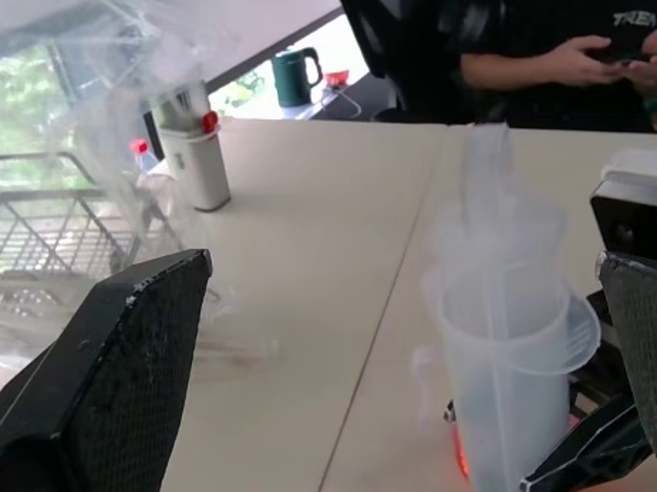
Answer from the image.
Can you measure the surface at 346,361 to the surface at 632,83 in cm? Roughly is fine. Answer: about 82cm
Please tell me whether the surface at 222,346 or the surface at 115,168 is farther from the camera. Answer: the surface at 222,346
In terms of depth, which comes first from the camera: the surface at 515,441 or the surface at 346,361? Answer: the surface at 515,441
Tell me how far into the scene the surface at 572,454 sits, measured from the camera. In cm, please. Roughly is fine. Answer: about 18cm
